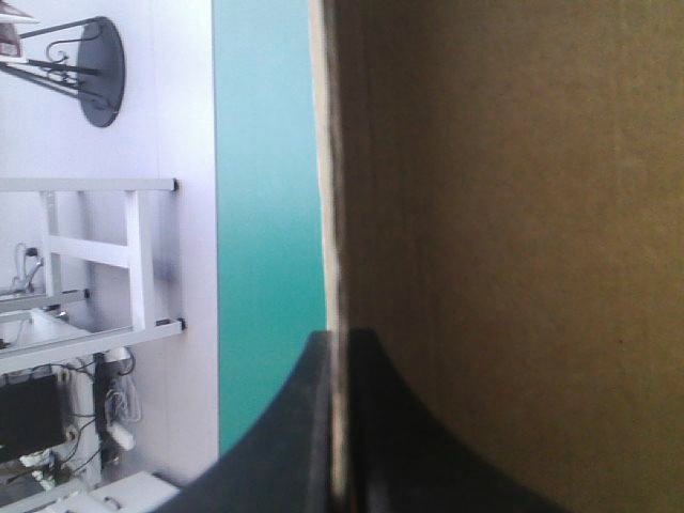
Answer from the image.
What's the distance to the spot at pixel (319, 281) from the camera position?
364mm
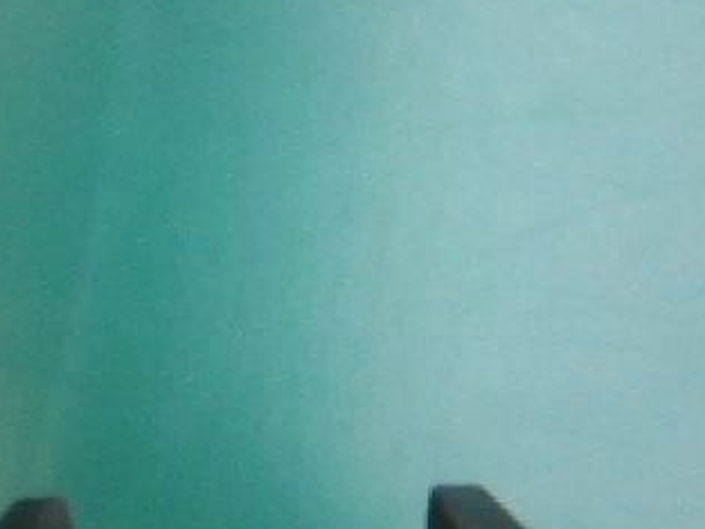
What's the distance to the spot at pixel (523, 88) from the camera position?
263mm
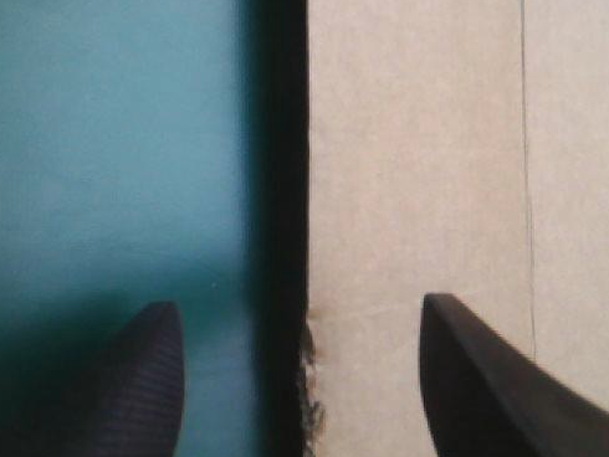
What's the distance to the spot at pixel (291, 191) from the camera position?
151mm
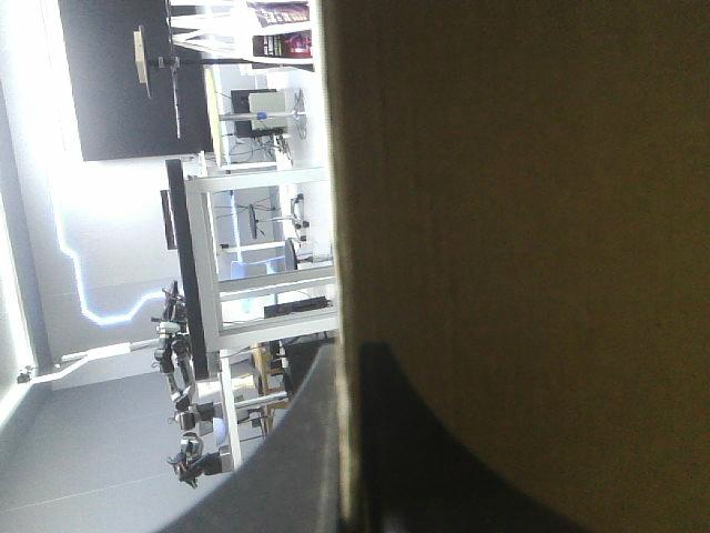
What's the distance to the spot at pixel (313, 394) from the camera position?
93mm
